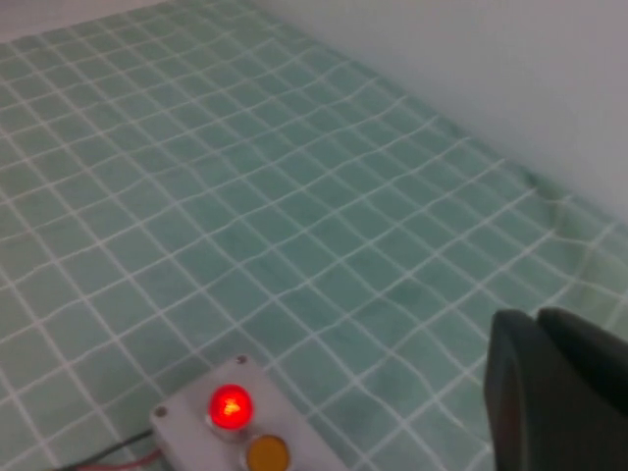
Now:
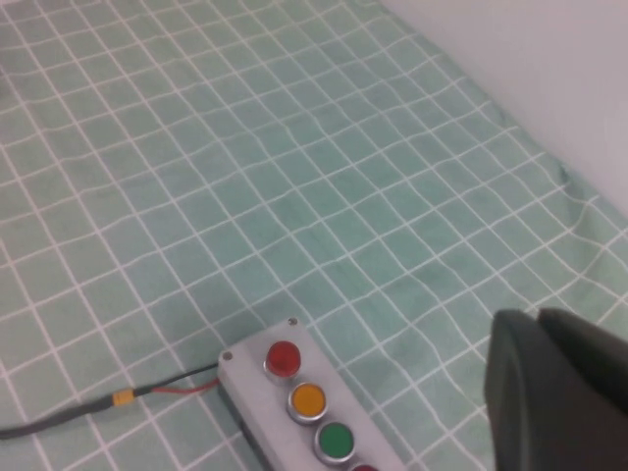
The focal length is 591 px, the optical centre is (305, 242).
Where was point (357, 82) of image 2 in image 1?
[298, 110]
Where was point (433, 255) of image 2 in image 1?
[404, 273]
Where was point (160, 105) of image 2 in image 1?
[81, 148]
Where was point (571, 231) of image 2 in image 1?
[553, 232]
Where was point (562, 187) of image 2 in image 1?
[534, 190]
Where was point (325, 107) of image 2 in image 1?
[266, 135]
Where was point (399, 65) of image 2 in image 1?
[341, 90]
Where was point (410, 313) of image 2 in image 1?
[388, 339]
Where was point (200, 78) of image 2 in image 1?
[126, 118]
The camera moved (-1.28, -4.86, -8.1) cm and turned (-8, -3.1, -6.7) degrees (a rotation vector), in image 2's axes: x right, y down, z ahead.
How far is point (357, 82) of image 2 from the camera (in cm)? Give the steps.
In image 1: (298, 110)
Lens distortion: small
Without the rotation = (298, 110) rotated by (8, 3.1, 6.7) degrees = (351, 22)
Disparity in y = 22 - 82 = -60 px
Pixels from centre = 22 - 242 = -220 px
Depth = (focal length × move down - pixels from centre × move ahead) / disparity = (591 × (-4.86) - (-220) × (-8.1)) / (-60) = (-2872.26 - 1782) / (-60) = -4654.26 / (-60) = 77.6 cm
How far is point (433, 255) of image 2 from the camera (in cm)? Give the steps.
In image 1: (404, 273)
Lens distortion: small
Without the rotation = (404, 273) rotated by (8, 3.1, 6.7) degrees = (438, 204)
Disparity in y = 204 - 255 = -51 px
Pixels from centre = 204 - 242 = -38 px
Depth = (focal length × move down - pixels from centre × move ahead) / disparity = (591 × (-4.86) - (-38) × (-8.1)) / (-51) = (-2872.26 - 307.8) / (-51) = -3180.06 / (-51) = 62.4 cm
